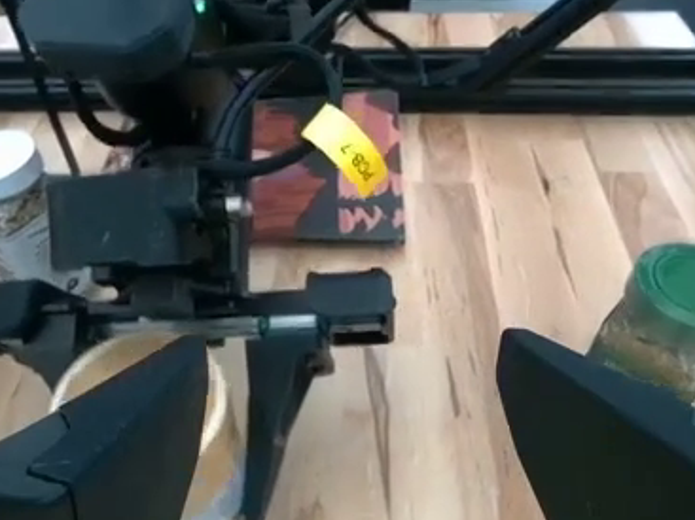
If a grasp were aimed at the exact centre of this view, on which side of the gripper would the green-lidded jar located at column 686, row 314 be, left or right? Right
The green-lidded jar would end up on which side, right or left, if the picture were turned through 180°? Left
